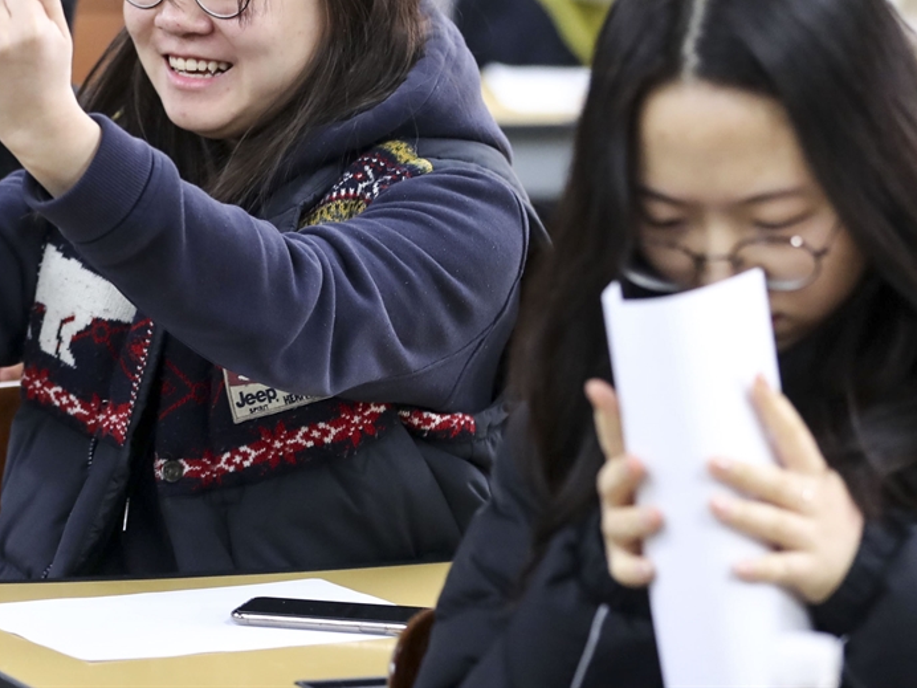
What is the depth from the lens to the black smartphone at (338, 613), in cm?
477.8
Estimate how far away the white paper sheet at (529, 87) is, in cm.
842.0
